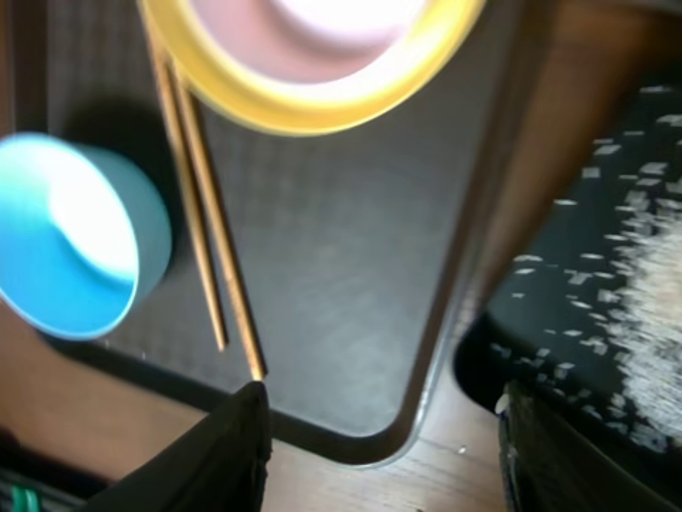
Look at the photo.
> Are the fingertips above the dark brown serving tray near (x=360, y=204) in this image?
no
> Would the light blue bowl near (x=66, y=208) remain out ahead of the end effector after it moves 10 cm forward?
yes
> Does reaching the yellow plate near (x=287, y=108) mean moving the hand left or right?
left
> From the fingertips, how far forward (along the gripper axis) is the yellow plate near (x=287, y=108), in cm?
18.6 cm
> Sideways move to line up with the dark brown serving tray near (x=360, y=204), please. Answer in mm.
left by 12 mm
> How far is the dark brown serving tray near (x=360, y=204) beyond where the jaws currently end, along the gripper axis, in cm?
18.0 cm
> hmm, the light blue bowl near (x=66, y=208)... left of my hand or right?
left
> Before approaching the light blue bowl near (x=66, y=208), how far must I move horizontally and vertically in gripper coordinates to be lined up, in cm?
left by 21.5 cm, then down by 3.0 cm
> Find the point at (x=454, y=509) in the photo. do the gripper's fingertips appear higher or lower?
higher
